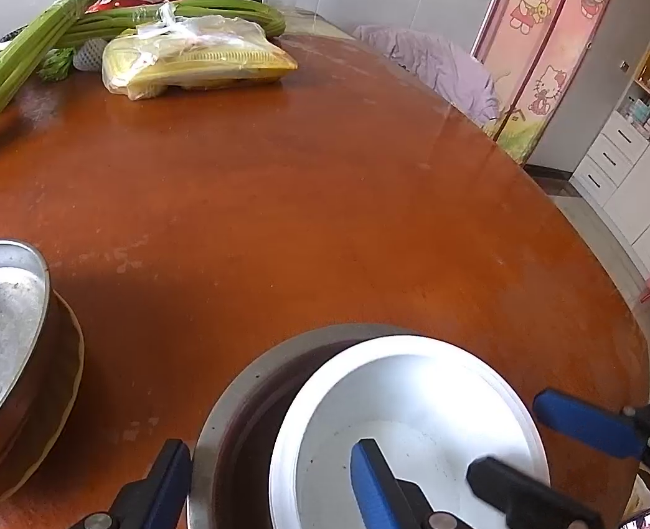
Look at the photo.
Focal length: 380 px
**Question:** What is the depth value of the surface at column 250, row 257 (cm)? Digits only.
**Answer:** 23

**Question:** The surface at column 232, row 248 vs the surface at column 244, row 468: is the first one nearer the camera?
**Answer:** no

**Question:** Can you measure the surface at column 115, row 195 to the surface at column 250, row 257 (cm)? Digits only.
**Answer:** 12

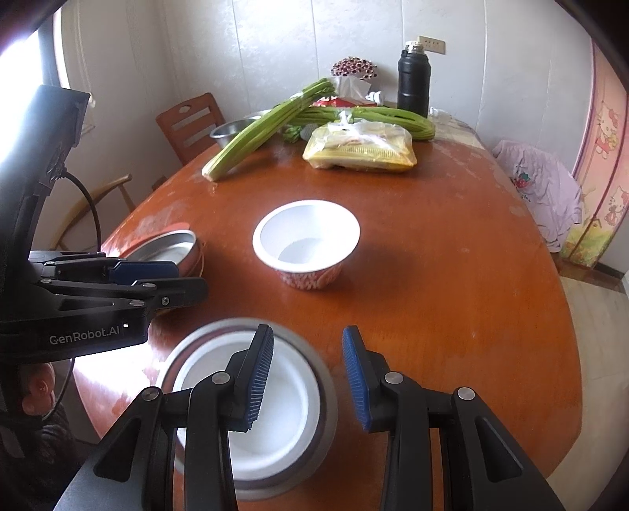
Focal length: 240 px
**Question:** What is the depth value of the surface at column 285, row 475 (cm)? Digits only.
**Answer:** 11

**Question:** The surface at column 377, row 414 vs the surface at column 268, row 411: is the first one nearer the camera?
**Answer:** yes

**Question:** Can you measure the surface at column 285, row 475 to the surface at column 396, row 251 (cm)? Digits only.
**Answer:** 26

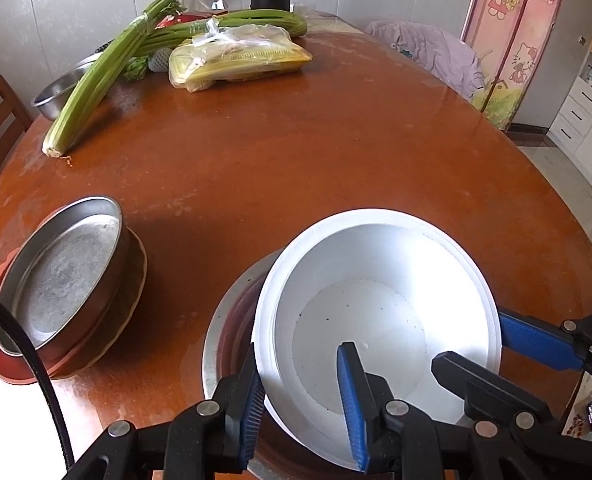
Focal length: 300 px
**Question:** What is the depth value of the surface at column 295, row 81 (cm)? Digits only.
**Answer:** 42

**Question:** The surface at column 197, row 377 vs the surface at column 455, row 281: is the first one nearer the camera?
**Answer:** no

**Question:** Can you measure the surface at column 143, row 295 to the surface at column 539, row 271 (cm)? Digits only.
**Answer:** 35

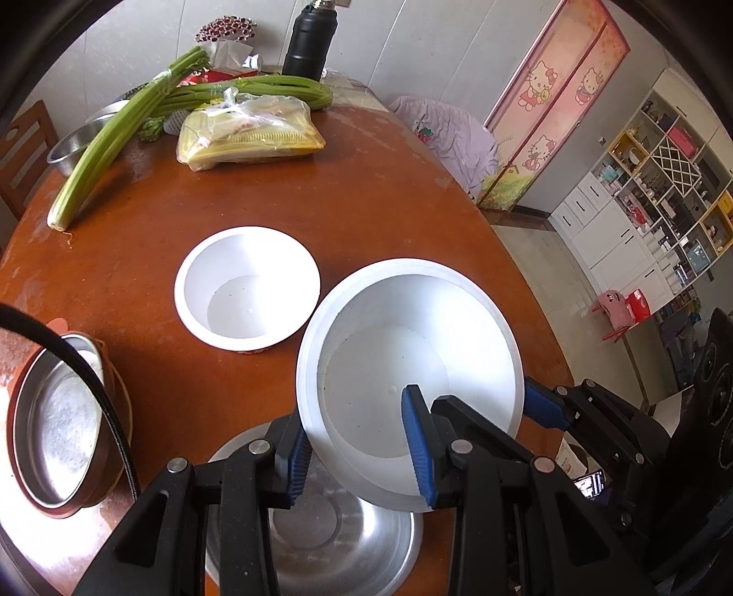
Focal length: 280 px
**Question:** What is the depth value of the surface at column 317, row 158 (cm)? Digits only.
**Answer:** 38

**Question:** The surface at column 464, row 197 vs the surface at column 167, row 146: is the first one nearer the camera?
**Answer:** no

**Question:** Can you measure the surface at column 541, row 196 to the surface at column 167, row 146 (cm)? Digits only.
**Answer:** 279

